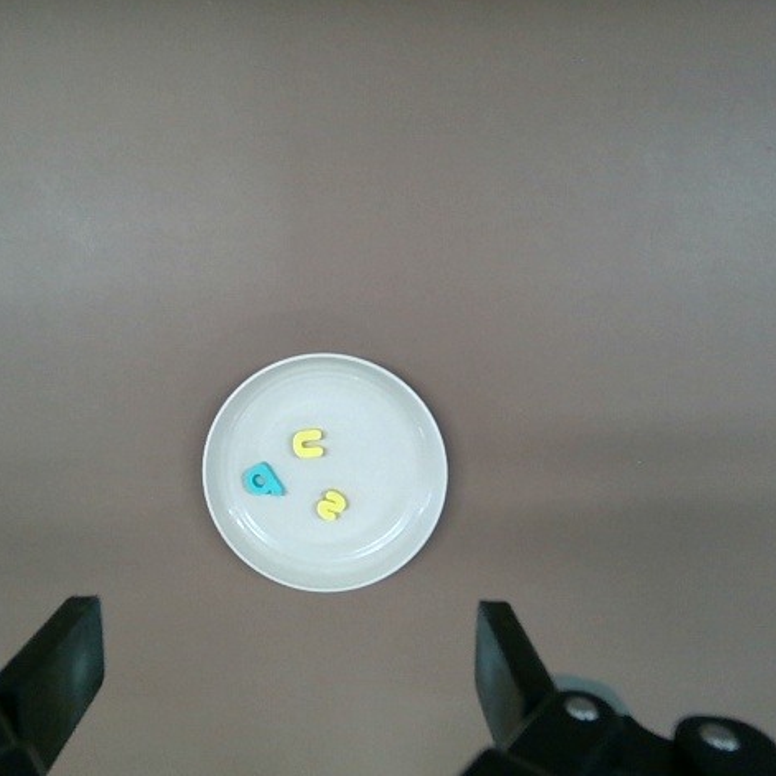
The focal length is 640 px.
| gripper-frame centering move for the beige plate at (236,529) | Left by 2.8 inches, down by 4.2 inches. |
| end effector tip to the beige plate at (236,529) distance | 15.3 inches. |
